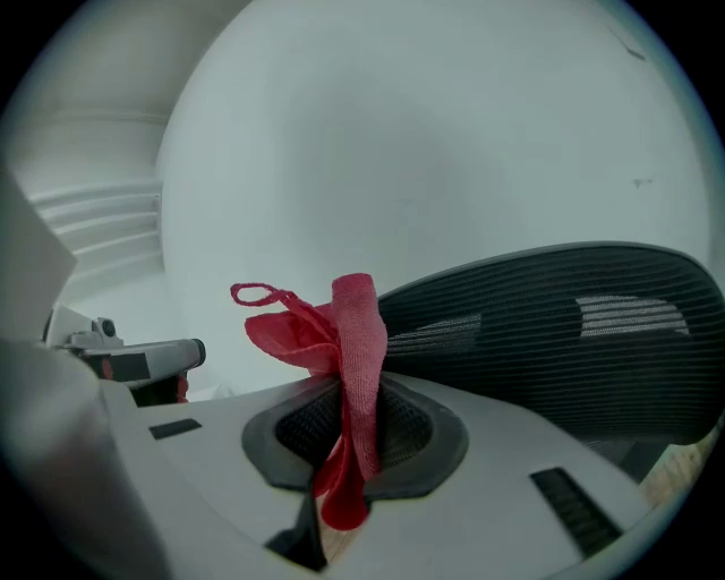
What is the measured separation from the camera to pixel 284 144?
0.783ft

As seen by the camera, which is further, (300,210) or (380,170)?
(300,210)

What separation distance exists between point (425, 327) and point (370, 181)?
195mm

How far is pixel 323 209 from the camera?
0.802 ft

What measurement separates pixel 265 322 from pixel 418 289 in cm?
11.2

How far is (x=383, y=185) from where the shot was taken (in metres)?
0.201

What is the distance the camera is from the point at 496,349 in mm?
93

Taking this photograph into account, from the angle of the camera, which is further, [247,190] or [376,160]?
[247,190]

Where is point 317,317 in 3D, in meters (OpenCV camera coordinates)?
(-0.029, 0.019, 0.108)

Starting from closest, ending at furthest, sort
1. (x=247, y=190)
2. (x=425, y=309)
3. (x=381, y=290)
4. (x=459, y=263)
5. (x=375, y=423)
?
(x=375, y=423) → (x=425, y=309) → (x=459, y=263) → (x=381, y=290) → (x=247, y=190)

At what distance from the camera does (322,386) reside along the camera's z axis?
8.1cm

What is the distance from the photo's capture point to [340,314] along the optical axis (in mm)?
95

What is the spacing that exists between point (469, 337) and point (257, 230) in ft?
1.279

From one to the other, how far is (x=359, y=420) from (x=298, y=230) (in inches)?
10.94

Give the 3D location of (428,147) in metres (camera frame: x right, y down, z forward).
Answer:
(0.081, -0.170, 0.166)

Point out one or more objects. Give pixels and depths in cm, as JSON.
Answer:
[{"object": "red cloth", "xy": [346, 340], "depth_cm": 9.0}]

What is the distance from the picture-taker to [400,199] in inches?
7.81

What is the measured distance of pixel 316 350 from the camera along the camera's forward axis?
3.96 inches
